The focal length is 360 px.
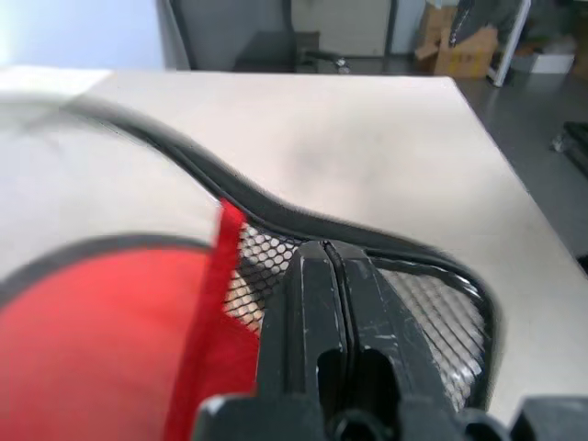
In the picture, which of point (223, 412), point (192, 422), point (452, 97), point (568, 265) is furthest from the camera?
point (452, 97)

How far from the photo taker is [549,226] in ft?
1.047

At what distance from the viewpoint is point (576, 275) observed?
0.898 feet

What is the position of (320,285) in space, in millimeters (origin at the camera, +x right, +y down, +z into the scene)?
(5, 12, 71)

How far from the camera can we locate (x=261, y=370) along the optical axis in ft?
0.199

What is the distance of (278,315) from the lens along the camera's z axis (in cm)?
6.9

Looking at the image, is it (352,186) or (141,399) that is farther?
(352,186)

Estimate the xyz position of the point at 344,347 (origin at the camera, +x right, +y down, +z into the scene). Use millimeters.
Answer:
(8, 21, 60)

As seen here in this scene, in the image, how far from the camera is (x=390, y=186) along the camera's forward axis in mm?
368

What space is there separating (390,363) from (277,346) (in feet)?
0.063

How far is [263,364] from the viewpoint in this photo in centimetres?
6.1

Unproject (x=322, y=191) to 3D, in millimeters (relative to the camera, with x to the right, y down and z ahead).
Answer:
(29, -30, 364)

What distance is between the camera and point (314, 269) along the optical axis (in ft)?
0.245

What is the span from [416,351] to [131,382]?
0.582 feet

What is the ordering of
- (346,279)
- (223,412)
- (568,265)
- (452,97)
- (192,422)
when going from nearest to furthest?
1. (223,412)
2. (346,279)
3. (192,422)
4. (568,265)
5. (452,97)

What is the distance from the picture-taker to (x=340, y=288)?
0.070 metres

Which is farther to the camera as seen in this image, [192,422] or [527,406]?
[192,422]

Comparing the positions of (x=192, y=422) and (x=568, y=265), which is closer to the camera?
(x=192, y=422)

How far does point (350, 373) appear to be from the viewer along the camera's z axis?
6.2 cm

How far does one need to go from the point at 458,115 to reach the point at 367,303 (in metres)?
0.510

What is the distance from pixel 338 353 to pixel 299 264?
0.022 m

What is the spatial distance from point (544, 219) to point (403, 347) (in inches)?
13.33

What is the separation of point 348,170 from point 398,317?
1.116ft
